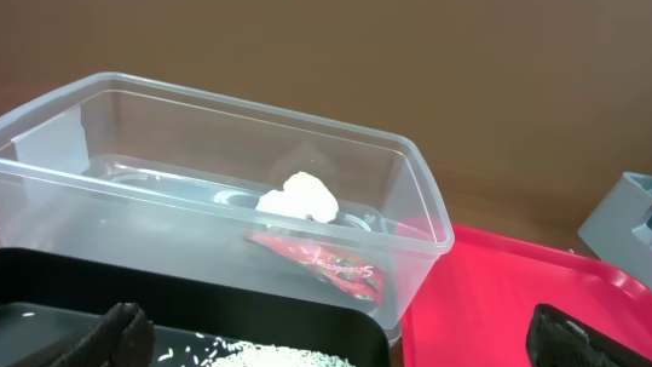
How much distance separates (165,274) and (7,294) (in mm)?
101

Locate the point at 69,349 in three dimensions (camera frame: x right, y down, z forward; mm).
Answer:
(-45, 29, 71)

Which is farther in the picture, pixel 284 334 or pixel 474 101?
pixel 474 101

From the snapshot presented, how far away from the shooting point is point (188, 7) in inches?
20.82

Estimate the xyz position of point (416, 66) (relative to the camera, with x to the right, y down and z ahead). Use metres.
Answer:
(0.131, -0.169, 0.560)

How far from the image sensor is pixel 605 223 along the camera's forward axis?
0.502m

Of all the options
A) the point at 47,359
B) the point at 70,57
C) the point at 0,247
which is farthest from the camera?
the point at 70,57

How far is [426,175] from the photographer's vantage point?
33.5cm

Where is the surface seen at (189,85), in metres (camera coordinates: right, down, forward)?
(-0.200, -0.144, 0.583)

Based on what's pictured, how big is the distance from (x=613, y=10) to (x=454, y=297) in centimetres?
46.4

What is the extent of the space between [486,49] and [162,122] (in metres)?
0.438

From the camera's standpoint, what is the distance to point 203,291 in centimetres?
26.6

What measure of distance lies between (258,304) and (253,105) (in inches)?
8.17

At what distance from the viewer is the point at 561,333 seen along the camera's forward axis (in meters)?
0.078

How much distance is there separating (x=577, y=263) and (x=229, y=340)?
0.404 m

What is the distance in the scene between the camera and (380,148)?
406 millimetres

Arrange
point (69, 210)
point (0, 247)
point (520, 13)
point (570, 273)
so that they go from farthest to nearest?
1. point (520, 13)
2. point (570, 273)
3. point (0, 247)
4. point (69, 210)

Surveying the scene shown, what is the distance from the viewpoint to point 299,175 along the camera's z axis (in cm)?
39.2

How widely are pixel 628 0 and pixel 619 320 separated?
421 mm

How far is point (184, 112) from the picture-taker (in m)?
0.397

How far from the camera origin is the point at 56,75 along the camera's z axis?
22.78 inches

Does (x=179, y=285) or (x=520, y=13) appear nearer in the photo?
(x=179, y=285)

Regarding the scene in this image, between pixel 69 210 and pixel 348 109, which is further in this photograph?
pixel 348 109
